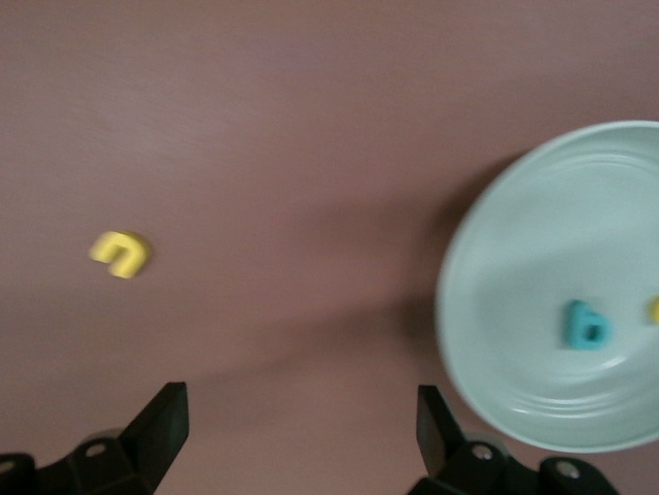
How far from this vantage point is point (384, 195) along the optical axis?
23.8 cm

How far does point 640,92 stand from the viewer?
0.227 metres

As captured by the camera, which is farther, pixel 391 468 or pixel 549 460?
pixel 391 468

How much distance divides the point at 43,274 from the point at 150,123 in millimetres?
117

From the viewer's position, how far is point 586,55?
0.223 metres

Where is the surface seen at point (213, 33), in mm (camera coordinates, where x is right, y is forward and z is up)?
(-65, 218, 119)

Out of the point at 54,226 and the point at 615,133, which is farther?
the point at 54,226

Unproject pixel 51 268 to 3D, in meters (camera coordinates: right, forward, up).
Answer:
(-0.173, 0.244, -0.012)

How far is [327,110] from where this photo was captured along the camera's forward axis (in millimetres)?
227

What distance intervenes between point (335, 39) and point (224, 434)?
259 mm

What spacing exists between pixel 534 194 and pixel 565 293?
68 millimetres

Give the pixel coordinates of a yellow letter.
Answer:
(653,308)

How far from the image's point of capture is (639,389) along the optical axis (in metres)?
0.258

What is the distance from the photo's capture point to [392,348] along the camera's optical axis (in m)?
0.259

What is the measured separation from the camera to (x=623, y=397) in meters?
0.259

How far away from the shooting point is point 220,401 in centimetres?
26.6

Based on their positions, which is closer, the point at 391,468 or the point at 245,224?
the point at 245,224

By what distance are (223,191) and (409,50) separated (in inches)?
5.22
